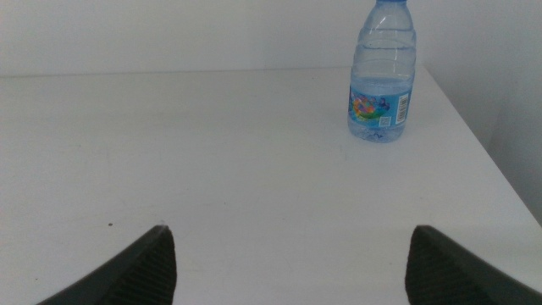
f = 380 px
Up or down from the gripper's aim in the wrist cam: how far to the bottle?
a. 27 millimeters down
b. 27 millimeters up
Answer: b
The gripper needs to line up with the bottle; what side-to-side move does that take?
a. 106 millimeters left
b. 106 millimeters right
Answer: b
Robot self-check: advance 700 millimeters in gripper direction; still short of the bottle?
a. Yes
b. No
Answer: b
